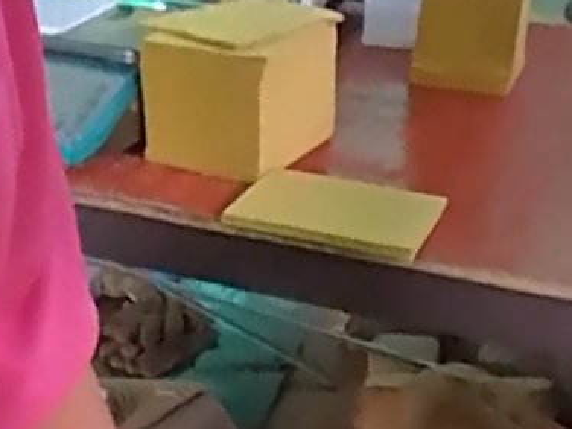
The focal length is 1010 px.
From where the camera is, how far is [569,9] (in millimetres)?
2482

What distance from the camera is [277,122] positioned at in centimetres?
89.2

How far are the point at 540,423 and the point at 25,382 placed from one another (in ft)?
2.774

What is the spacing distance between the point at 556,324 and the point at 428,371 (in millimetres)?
562

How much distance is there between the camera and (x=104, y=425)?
0.434 metres

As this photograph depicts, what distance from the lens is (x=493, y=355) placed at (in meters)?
1.343

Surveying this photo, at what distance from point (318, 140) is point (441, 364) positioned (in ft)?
1.627

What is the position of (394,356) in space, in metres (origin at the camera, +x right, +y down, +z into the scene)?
(0.148, 0.194, 1.381)

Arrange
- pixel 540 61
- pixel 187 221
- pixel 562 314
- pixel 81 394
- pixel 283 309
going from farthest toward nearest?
pixel 283 309
pixel 540 61
pixel 187 221
pixel 562 314
pixel 81 394

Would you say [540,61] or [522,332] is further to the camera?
[540,61]

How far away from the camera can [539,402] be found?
1152 millimetres

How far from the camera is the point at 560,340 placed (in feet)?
2.528

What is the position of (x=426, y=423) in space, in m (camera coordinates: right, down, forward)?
(0.152, 0.227, 1.100)

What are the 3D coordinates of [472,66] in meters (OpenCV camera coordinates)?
(0.204, -0.162, 1.120)

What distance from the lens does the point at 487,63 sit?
44.21 inches

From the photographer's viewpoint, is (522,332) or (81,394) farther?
(522,332)

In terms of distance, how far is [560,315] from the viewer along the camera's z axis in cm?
75.3

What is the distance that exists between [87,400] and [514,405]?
0.818 metres

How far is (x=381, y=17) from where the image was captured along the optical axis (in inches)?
52.17

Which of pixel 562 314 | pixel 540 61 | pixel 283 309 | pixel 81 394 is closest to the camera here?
pixel 81 394

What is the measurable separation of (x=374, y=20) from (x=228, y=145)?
510 mm

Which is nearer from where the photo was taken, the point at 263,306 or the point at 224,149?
the point at 224,149

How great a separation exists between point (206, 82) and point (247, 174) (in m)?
0.088
